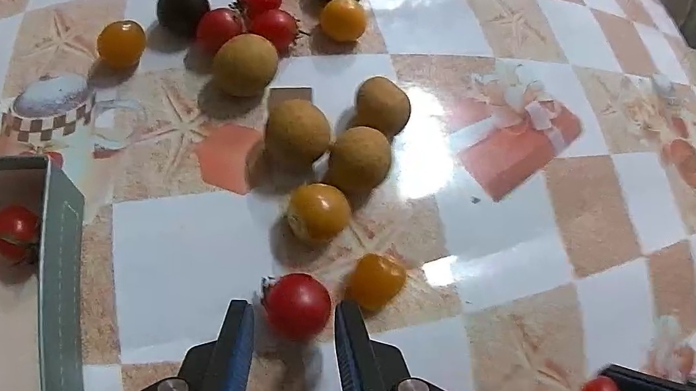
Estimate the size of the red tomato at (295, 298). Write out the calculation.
Real size ≈ 2.2 cm
Edge pixels: (287, 274), (309, 339)
Size in pixels = √((309 − 287)² + (339 − 274)²) = 69 px
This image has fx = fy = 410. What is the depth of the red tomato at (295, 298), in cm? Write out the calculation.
Distance from the camera = focal length × real size / size in pixels = 410 × 2.2 / 69 = 13.1 cm
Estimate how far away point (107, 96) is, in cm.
16.8
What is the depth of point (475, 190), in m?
0.170
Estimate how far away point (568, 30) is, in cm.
22.1
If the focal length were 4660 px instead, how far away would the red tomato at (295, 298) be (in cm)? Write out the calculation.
Distance from the camera = focal length × real size / size in pixels = 4660 × 2.2 / 69 = 148.6 cm
